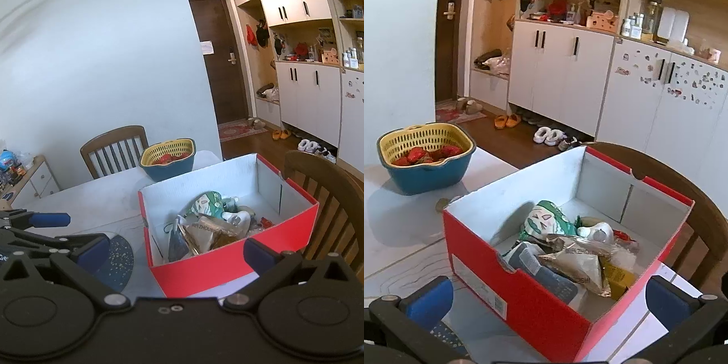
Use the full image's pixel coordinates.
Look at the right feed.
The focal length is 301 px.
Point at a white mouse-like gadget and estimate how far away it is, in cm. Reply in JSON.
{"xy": [599, 231], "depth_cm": 41.3}
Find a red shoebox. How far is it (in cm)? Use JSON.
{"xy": [521, 300], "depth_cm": 29.2}
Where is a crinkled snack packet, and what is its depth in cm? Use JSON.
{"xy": [581, 265], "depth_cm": 33.9}
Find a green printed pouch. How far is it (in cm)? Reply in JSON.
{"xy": [547, 218], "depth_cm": 40.5}
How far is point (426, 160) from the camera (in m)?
0.52
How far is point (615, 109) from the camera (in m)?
2.05
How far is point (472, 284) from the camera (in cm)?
36.0
